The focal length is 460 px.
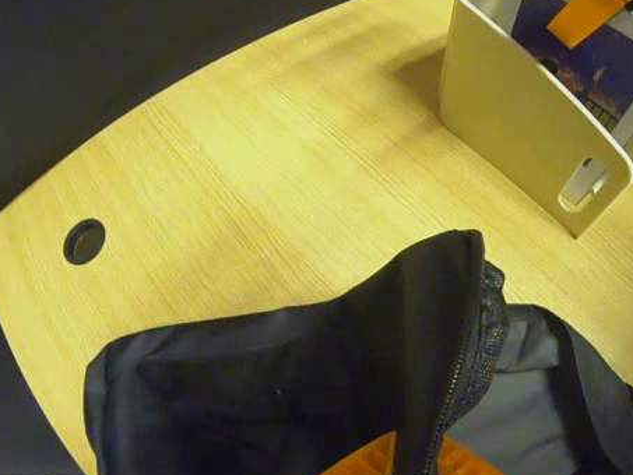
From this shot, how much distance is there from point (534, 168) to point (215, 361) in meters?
0.351

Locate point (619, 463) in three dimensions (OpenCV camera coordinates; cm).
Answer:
(23.7, 20.9, 25.6)

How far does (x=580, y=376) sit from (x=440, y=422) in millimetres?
269

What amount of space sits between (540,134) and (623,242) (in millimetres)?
172

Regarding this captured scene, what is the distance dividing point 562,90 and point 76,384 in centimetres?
53.8

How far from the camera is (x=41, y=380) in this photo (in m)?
0.393

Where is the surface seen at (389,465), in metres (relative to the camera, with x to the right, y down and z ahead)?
(0.018, 0.072, 0.108)

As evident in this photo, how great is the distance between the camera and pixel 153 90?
0.539 m

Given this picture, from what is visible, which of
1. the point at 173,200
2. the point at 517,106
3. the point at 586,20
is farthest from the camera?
the point at 173,200

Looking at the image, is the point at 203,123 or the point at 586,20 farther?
the point at 203,123

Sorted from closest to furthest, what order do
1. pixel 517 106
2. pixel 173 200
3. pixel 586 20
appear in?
pixel 586 20, pixel 517 106, pixel 173 200

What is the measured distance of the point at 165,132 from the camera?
0.526 meters

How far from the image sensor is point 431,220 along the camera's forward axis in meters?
0.430

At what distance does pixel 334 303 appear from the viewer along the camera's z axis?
369 millimetres

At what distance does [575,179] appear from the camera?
1.188 feet

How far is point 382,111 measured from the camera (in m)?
0.505

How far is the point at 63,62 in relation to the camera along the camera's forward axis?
0.396 metres

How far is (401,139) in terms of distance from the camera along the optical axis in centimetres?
48.2

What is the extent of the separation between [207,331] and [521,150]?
343mm

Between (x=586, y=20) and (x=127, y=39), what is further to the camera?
(x=127, y=39)

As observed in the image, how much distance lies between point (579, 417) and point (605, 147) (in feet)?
0.845

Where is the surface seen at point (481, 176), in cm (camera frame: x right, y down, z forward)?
(17.3, -7.6, 44.9)

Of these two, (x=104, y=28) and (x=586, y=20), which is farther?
(x=104, y=28)
